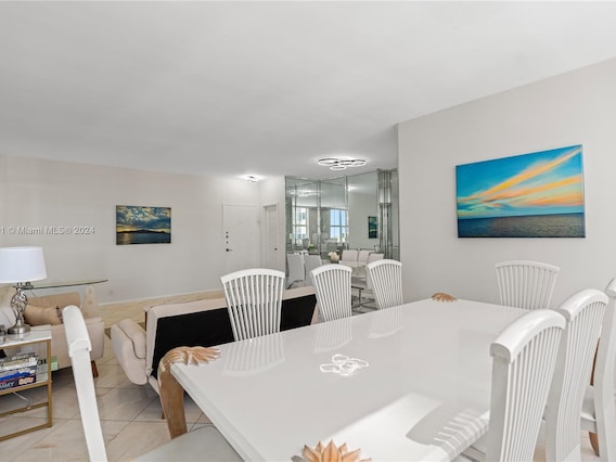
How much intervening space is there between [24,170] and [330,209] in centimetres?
555

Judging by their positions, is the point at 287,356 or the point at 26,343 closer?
the point at 287,356

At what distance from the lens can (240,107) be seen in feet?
11.3

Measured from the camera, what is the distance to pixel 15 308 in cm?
241

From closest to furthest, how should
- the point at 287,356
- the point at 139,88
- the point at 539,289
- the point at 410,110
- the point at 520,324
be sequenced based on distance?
the point at 520,324 < the point at 287,356 < the point at 539,289 < the point at 139,88 < the point at 410,110

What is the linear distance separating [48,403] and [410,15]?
135 inches

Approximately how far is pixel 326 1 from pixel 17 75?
8.31 ft

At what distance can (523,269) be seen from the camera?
8.20 ft

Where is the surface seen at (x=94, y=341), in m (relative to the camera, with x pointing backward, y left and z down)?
(-2.89, 1.84, 0.95)

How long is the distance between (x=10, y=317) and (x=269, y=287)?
219 cm

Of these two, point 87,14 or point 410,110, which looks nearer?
point 87,14

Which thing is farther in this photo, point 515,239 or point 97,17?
point 515,239

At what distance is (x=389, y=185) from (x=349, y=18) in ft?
16.4

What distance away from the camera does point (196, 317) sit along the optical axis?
224 centimetres

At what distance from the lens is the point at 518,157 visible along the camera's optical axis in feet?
10.0

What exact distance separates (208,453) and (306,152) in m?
4.60

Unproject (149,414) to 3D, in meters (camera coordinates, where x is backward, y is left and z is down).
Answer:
(-2.38, 1.13, 1.30)

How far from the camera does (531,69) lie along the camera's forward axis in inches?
108

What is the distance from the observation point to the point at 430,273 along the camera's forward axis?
3750 mm

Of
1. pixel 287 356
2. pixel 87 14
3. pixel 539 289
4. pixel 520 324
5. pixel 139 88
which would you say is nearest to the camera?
pixel 520 324

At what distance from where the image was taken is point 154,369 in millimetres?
2272

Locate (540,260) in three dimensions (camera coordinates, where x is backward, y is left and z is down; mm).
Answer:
(-2972, -2011, 257)

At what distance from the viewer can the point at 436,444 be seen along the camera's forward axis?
34.1 inches
